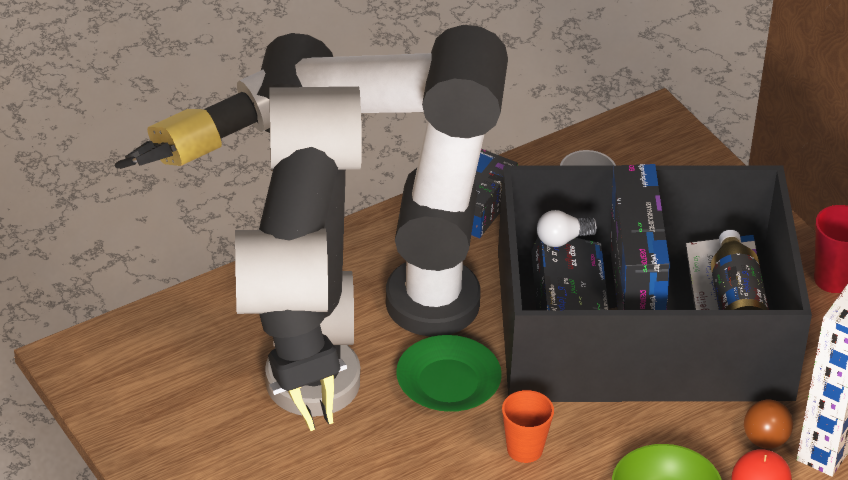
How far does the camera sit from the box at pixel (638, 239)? 3.61m
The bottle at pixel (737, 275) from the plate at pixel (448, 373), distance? 0.42m
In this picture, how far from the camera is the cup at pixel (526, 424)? 3.59m
